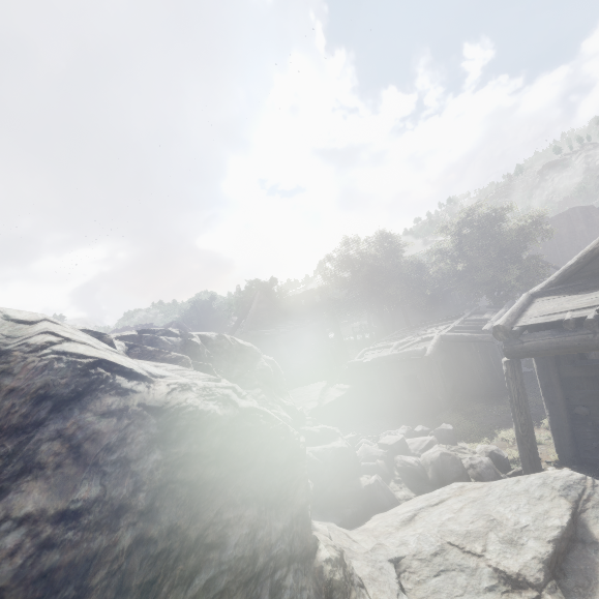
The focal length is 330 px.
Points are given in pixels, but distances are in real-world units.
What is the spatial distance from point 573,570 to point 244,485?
6.25 m

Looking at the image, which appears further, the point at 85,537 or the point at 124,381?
the point at 124,381

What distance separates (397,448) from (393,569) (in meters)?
5.67

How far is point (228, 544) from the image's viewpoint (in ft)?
3.97

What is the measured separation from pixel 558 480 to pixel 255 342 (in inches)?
771

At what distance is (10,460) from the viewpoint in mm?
842

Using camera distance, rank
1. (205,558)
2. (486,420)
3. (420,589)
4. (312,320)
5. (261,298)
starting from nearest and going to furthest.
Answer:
1. (205,558)
2. (420,589)
3. (486,420)
4. (261,298)
5. (312,320)

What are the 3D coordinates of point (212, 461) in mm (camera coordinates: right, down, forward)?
(-327, 619, 1227)

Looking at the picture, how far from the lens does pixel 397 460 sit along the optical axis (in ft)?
31.6

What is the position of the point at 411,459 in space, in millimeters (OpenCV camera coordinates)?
(3181, 4601, 9208)

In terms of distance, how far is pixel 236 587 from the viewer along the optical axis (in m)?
1.17

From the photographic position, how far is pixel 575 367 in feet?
29.3

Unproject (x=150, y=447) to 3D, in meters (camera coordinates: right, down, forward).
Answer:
(-0.50, 0.50, 1.09)

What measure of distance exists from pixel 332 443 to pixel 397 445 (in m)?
2.77

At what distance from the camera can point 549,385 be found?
30.6ft

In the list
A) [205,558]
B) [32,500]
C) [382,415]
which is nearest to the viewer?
[32,500]

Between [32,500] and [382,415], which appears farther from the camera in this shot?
[382,415]

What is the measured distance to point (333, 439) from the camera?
8952 mm

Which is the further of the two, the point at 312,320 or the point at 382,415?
the point at 312,320

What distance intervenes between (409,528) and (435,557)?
1060 millimetres

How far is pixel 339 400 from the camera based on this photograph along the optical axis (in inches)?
666

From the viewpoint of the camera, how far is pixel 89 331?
295cm

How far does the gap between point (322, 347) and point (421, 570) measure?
2565 centimetres
